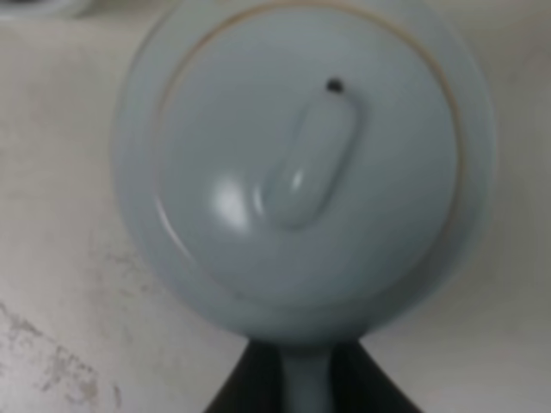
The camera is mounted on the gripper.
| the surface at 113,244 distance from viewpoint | 18cm |
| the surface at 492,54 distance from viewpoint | 19cm |
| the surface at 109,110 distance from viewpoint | 18cm |
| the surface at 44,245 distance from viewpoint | 18cm |
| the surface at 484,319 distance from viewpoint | 19cm |
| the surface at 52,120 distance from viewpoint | 18cm |
